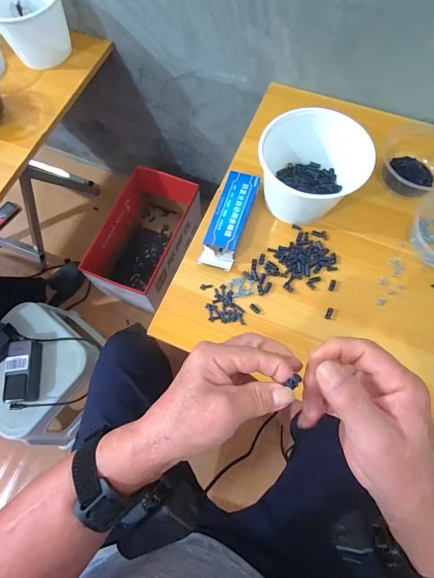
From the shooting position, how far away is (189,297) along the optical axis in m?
0.525

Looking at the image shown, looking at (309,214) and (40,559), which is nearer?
(40,559)

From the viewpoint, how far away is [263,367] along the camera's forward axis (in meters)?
0.253

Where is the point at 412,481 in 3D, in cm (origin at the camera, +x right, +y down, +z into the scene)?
(12.4, 12.2, 21.1)

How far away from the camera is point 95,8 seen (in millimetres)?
678

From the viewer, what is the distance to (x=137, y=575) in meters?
0.292

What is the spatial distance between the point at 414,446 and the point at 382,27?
641 mm

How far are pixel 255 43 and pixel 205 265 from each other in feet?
1.513

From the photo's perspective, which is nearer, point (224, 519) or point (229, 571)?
point (229, 571)

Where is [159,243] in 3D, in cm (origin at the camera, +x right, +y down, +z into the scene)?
(-20.8, -16.5, 113.4)

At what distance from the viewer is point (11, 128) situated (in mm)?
644

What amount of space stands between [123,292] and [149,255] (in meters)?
0.193

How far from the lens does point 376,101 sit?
2.069ft

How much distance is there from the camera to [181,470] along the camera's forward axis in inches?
18.99

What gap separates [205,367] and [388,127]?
2.027 ft

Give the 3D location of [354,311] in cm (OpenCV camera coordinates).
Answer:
(21.6, 3.6, 51.6)

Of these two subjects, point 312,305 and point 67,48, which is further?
point 67,48

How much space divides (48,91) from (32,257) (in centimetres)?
64.9

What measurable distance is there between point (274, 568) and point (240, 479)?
48.7 cm

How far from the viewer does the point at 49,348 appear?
74.0cm

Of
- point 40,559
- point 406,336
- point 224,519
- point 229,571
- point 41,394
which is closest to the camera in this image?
point 40,559

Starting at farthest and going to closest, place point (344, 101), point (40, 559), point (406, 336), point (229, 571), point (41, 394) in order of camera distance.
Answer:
point (41, 394) → point (344, 101) → point (406, 336) → point (229, 571) → point (40, 559)

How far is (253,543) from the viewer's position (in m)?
0.448
